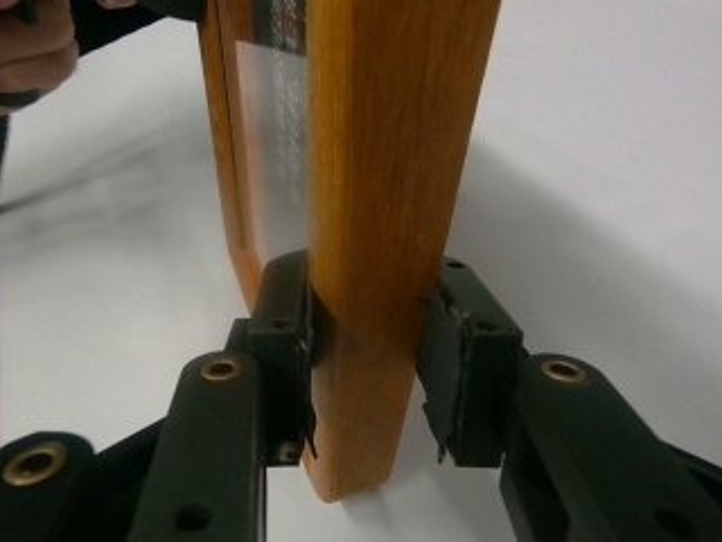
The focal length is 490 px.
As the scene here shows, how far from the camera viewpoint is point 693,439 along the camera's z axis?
14.5 cm

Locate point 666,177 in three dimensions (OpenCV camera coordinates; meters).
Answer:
(0.120, -0.037, 0.204)

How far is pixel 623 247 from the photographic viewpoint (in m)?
0.188

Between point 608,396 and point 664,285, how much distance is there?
12.9 centimetres

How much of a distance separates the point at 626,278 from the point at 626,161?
61 millimetres

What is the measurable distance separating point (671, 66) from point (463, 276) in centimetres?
22.1

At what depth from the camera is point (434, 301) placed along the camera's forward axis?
9.0 cm

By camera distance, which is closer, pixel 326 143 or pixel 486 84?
pixel 326 143

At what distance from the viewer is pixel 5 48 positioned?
0.589 ft

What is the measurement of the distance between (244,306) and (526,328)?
113 mm

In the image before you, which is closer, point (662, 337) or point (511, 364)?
point (511, 364)

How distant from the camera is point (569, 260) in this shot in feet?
0.621

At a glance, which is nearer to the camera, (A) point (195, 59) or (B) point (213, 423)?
(B) point (213, 423)

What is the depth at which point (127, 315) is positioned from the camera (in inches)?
8.65

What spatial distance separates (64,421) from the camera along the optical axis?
189 millimetres

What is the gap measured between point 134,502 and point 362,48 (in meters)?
0.066

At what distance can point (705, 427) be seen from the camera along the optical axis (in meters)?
0.146

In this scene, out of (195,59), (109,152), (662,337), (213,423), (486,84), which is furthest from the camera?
(195,59)

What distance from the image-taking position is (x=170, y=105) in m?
0.340

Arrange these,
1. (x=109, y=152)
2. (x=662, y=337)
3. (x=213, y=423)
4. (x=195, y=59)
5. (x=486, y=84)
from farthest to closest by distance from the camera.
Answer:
1. (x=195, y=59)
2. (x=109, y=152)
3. (x=486, y=84)
4. (x=662, y=337)
5. (x=213, y=423)

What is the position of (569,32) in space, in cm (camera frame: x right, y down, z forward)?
(11.5, -13.3, 28.4)

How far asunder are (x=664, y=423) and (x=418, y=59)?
136 millimetres

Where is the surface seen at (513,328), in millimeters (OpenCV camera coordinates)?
(23, 9, 76)
